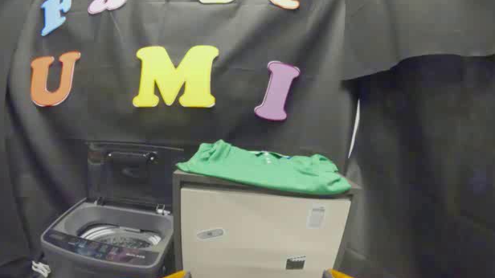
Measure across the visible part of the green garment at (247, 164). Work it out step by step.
Actual size ≈ 32.4 cm
Edge pixels: (192, 156), (344, 179)
Size in pixels = √((344 - 192)² + (179 - 156)²) = 154 px
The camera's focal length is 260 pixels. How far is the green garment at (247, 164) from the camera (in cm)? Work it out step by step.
Distance = focal length · actual size / size in pixels = 260 · 32.4 / 154 = 54.7 cm
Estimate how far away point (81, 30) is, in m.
0.79
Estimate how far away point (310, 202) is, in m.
0.48
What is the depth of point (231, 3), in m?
0.90
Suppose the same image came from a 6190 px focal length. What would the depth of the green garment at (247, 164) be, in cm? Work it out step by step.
Distance = focal length · actual size / size in pixels = 6190 · 32.4 / 154 = 1302.3 cm
